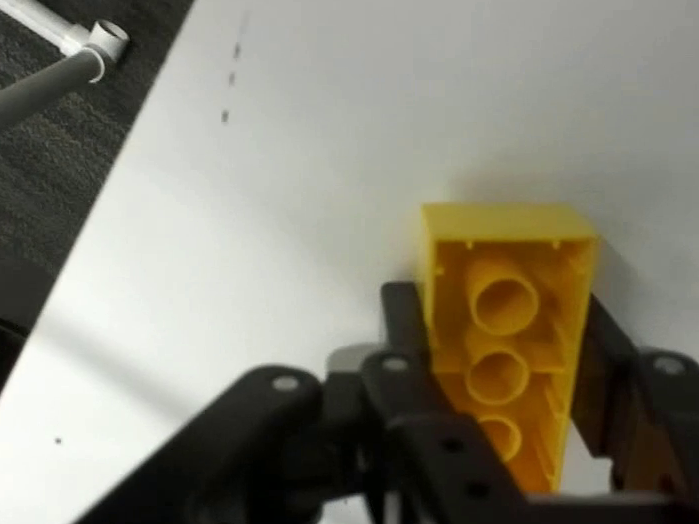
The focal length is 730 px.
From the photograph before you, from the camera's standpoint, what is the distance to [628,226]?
15.8 cm

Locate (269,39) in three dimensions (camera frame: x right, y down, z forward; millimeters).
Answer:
(-16, -44, 146)

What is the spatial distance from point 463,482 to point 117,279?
105 millimetres

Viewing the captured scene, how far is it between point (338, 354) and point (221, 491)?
0.258 feet

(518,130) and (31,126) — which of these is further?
(31,126)

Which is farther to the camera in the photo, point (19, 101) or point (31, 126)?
point (31, 126)

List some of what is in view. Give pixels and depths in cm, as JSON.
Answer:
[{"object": "yellow brick", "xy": [510, 226], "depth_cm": 14.2}]

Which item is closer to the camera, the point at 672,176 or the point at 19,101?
the point at 672,176

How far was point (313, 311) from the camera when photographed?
0.551ft

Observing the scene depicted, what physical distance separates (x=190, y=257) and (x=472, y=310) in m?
0.07

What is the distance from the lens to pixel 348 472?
4.70 inches

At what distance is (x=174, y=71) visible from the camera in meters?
0.15

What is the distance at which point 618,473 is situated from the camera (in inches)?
5.37

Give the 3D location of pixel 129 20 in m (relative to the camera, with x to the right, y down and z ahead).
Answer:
(-0.266, -0.292, 0.904)

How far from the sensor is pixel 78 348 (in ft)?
0.57

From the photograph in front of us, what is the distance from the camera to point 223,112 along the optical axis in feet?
0.50

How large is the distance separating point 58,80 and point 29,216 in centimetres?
29.1

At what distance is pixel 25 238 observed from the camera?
1.01m
